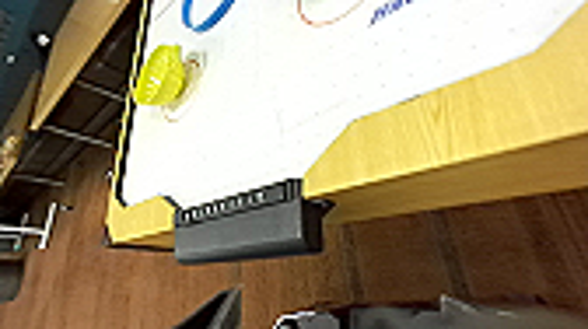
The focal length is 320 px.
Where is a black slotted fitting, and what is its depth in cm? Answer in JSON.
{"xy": [243, 218], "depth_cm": 34.2}
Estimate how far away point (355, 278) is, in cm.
109.1
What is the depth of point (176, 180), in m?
0.502
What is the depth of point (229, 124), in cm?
44.6
